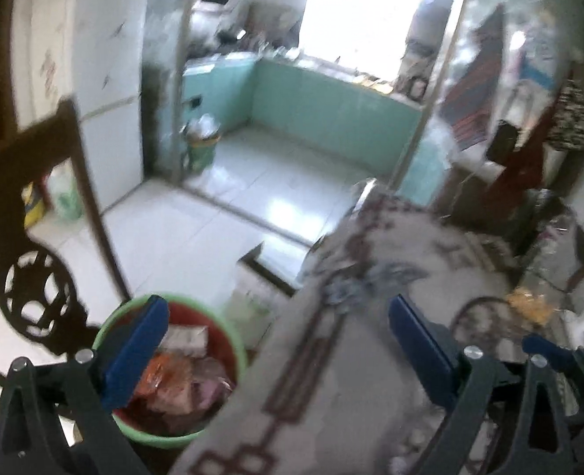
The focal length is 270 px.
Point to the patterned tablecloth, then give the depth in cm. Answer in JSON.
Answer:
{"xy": [326, 383], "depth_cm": 29.3}

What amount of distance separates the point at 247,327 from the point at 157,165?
4.137 feet

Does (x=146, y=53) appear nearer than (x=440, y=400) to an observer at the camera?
No

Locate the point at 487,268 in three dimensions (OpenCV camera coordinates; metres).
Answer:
(0.486, 0.086, 0.545)

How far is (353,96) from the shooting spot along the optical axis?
2204 mm

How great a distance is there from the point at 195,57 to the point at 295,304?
191.2 centimetres

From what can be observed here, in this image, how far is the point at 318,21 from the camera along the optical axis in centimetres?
222.8

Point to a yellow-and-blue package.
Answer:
[33,206]

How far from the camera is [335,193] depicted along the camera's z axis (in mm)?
2078

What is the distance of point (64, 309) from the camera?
35.1 cm

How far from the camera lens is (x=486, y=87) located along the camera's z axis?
67.8cm

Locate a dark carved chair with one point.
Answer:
(18,225)

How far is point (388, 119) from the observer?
221.2 cm

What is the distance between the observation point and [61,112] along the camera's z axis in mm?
268

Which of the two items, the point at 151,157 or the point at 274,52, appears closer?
the point at 151,157

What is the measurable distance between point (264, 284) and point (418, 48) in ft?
8.656

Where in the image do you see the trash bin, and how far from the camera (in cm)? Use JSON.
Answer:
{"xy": [176, 428], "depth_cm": 35.4}

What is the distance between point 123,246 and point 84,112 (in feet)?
2.390

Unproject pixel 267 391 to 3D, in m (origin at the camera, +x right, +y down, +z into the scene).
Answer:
(-0.026, 0.176, 0.272)

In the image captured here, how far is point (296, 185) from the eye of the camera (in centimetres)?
201.4

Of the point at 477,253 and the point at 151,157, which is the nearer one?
the point at 477,253
